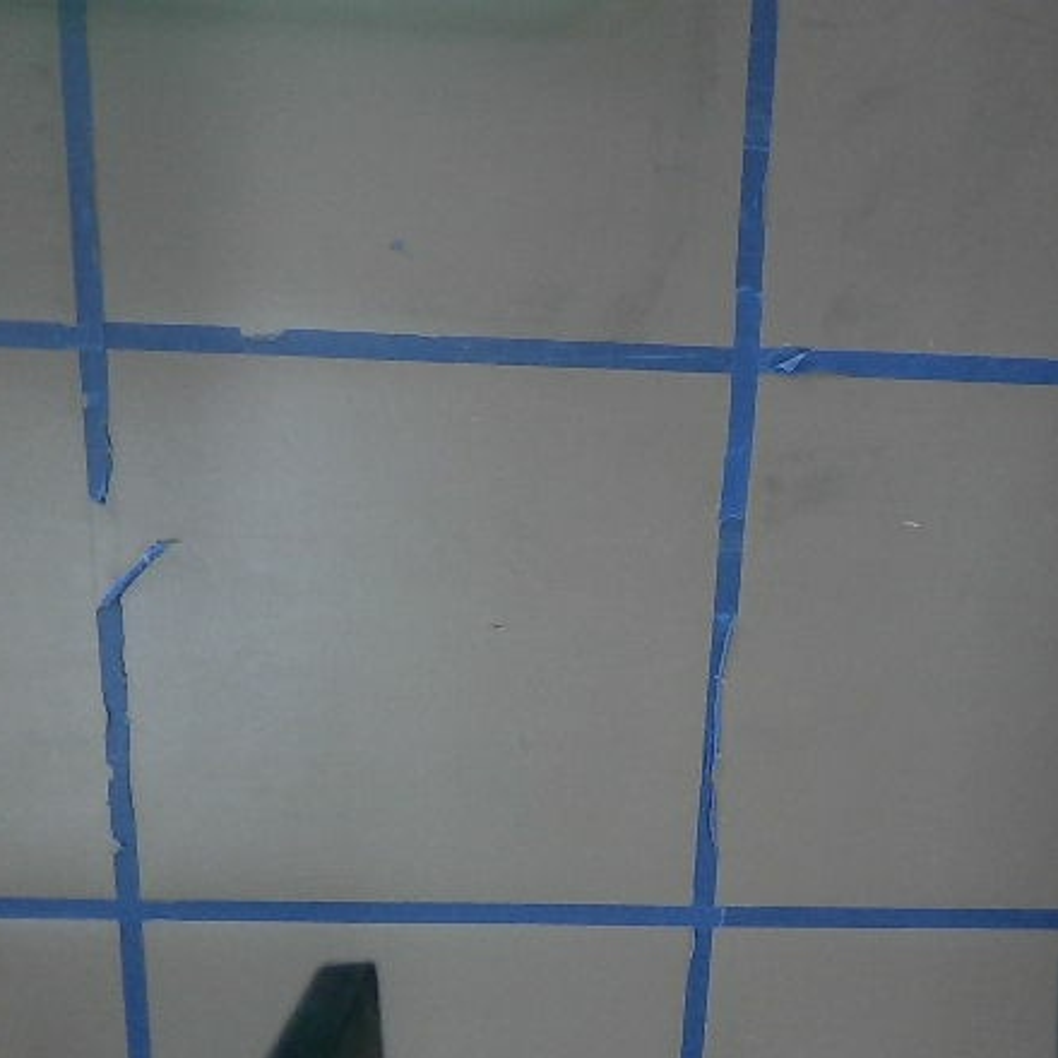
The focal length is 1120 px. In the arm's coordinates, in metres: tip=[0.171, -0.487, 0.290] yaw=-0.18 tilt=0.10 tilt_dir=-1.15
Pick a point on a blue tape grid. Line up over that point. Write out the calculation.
Blue tape grid: at (92, 335)
Where the gripper would land: (624, 591)
Error right in the image ≈ -0.194 m
Error up in the image ≈ 0.105 m
Image right, in the arm's axes = (cos(yaw), sin(yaw)) = (cos(-0.18), sin(-0.18)) = (0.984, -0.179)
Image up, in the arm's axes = (-sin(yaw), cos(yaw)) = (0.179, 0.984)
Move = error right × image right + error up × image up = -0.194 × (0.984, -0.179) + 0.105 × (0.179, 0.984) = (-0.172, 0.138) m
New position = tip + move = (0.171, -0.487) + (-0.172, 0.138) = (-0.001, -0.349) m
Distance to move = √((-0.172)² + 0.138²) = 0.221 m
Lined up before the move (within 0.02 m)? 0.221 ≥ 0.02, so no
